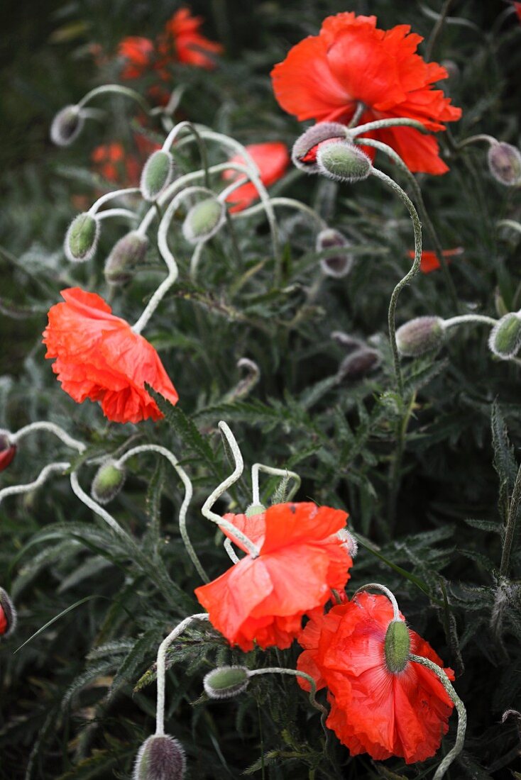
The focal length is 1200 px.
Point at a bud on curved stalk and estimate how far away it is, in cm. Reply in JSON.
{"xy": [81, 238], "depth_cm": 61.3}
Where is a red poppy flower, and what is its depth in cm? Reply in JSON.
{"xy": [370, 84], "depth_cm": 58.9}
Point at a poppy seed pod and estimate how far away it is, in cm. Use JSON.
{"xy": [343, 162], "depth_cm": 54.2}
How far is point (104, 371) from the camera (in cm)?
55.0
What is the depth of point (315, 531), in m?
0.485
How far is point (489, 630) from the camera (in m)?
0.587
